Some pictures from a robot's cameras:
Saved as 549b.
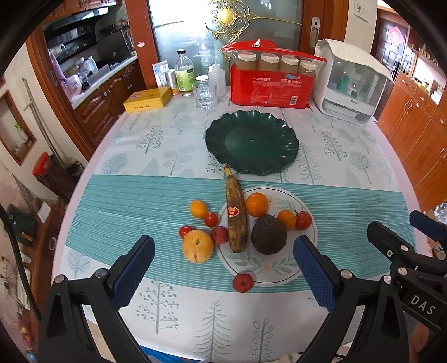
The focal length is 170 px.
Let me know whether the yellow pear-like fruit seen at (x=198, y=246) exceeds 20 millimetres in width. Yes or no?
Yes
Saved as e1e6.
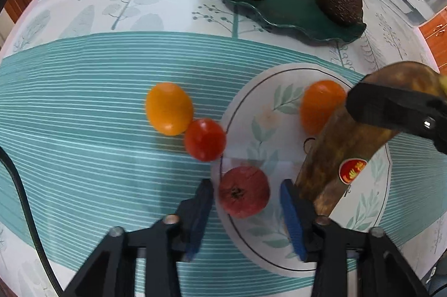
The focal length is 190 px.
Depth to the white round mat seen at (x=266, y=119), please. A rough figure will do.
About 152 millimetres
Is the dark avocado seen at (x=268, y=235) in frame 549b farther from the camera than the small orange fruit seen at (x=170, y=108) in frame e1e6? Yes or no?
Yes
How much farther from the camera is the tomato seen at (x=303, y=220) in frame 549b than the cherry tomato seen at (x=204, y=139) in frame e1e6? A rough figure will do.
183 millimetres
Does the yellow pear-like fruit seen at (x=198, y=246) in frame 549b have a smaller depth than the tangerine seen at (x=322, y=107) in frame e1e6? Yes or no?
No
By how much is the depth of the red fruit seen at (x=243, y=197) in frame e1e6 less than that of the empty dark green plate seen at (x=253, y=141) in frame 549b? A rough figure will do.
321 millimetres
